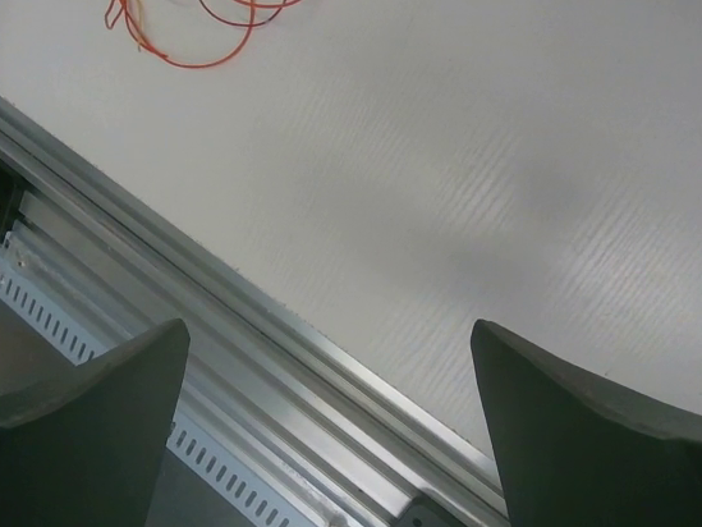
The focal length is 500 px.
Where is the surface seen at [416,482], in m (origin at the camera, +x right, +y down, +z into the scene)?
(0.045, 0.152, 0.341)

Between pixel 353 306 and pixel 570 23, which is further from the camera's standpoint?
pixel 353 306

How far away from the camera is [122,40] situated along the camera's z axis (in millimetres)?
377

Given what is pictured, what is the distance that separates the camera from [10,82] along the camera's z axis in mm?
420

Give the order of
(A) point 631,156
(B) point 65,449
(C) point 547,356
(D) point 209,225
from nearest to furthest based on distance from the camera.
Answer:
1. (B) point 65,449
2. (C) point 547,356
3. (A) point 631,156
4. (D) point 209,225

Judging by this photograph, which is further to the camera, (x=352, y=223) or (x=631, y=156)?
(x=352, y=223)

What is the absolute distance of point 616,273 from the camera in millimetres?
291

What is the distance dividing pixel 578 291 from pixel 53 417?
287 millimetres

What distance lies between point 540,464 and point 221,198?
12.23 inches

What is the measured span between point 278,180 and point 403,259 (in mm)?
104

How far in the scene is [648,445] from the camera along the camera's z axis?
0.220 ft

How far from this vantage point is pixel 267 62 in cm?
34.1

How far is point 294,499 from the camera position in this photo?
37.5cm

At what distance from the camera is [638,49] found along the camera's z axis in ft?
0.895

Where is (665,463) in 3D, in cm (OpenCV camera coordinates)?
(4.0, 2.6, 6.4)

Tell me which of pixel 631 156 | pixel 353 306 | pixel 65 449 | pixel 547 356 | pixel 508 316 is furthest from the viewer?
pixel 353 306

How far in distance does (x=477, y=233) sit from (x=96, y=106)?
314 mm

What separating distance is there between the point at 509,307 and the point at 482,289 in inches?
0.77

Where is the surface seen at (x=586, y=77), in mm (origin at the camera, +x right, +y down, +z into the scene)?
(130, -103, 282)

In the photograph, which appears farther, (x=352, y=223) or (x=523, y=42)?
(x=352, y=223)

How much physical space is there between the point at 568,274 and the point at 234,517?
0.321 meters

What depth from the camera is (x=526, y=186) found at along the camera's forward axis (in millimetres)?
299

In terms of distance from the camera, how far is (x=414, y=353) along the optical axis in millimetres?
335
